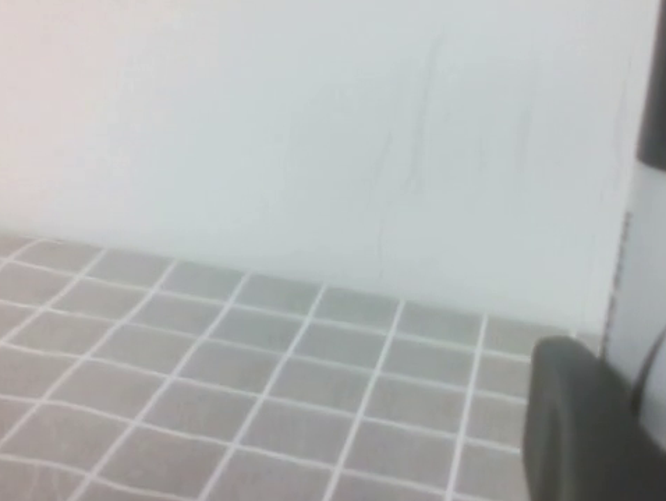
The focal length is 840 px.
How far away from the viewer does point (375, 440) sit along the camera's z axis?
405 mm

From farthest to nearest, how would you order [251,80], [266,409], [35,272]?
[35,272] → [251,80] → [266,409]

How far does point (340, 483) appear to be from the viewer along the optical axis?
0.376m

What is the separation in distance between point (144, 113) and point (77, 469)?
22.4 centimetres

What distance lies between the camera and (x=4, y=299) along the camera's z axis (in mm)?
516

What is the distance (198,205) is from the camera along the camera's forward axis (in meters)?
0.525

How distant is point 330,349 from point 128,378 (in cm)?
11.2

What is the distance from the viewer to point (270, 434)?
1.330ft

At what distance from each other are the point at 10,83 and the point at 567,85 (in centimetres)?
33.6

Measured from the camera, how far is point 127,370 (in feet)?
1.480

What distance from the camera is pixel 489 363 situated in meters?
0.469

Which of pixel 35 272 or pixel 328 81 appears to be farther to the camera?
pixel 35 272

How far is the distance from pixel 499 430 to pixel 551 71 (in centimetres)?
18.2

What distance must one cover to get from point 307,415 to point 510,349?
0.132 m

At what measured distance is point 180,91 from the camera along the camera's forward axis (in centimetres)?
49.5

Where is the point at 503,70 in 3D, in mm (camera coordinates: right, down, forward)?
(88, -93, 436)

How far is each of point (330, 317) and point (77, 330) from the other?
0.148 meters

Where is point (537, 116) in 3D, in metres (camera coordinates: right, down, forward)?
(0.106, -0.070, 0.442)

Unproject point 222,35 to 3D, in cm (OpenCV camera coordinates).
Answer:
(-6.2, -12.1, 47.3)

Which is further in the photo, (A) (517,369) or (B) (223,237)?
(B) (223,237)

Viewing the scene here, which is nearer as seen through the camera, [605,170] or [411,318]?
[605,170]

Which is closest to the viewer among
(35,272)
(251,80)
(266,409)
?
(266,409)

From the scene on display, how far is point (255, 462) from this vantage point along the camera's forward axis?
0.386m
